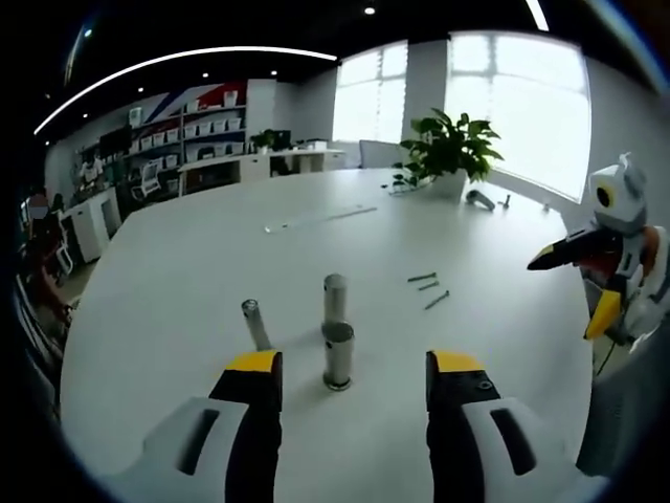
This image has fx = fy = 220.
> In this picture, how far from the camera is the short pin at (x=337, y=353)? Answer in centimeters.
13.8 cm
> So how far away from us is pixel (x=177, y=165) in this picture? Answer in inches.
128.6 in
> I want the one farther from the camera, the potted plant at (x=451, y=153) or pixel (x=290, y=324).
the potted plant at (x=451, y=153)
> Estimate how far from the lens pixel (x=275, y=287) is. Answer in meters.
0.272 m
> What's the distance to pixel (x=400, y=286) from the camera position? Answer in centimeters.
29.0 cm
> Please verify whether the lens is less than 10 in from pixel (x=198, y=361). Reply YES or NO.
YES
